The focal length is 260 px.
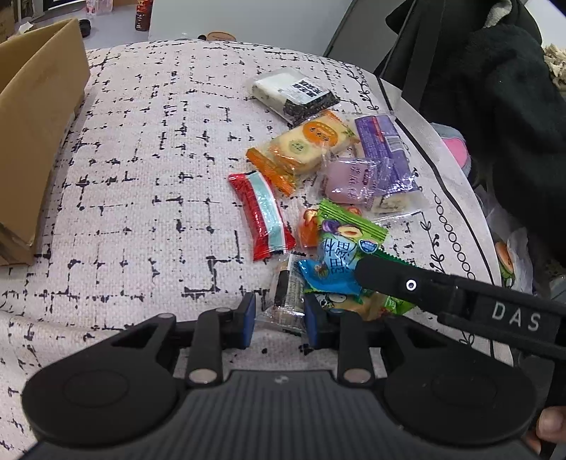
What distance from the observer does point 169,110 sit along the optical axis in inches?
8.28

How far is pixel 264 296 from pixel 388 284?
82 mm

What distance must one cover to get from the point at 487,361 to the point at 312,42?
4.883ft

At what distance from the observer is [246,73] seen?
0.863ft

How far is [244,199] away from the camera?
0.19 metres

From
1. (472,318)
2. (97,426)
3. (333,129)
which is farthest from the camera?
(333,129)

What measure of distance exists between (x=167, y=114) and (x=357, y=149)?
0.19 meters

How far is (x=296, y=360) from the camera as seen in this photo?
0.488 feet

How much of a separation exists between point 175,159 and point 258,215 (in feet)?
0.27

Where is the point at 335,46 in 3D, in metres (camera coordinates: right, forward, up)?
(0.281, 1.082, 0.984)

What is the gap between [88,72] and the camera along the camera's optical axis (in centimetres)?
16.9

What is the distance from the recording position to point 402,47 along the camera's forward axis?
32.1cm

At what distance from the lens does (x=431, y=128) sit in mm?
279

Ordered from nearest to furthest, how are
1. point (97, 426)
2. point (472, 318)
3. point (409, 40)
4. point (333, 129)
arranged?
point (97, 426)
point (472, 318)
point (333, 129)
point (409, 40)

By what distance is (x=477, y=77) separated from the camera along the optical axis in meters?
0.23

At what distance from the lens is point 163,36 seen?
0.88m

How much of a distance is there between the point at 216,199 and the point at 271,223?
1.78 inches

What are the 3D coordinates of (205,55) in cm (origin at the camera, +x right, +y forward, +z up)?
(-9.4, 26.4, 22.8)

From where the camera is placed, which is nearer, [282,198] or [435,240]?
[282,198]

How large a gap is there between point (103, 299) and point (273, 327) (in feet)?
0.35

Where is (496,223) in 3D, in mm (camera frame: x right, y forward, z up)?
(319, 292, 20)

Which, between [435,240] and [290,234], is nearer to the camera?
[290,234]

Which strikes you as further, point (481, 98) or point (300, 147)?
point (481, 98)
